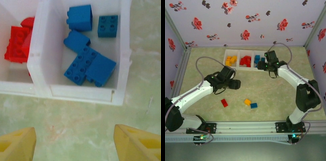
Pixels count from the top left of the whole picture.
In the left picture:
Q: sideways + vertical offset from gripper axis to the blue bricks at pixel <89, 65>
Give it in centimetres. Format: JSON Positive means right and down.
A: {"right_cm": 2.7, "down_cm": -0.6}
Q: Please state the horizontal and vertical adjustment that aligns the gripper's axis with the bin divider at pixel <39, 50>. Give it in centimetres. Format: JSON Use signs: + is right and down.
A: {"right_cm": -4.7, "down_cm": -3.4}
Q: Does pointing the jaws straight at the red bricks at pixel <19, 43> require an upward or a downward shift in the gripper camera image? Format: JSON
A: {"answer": "up"}
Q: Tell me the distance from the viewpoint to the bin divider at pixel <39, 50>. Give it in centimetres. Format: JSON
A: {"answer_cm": 17.9}
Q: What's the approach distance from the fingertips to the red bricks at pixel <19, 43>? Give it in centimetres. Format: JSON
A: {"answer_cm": 17.4}
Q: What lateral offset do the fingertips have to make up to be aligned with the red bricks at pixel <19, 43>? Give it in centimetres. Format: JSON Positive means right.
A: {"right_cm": -9.7}
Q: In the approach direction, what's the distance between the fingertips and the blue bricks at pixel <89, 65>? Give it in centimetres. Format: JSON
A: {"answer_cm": 13.3}
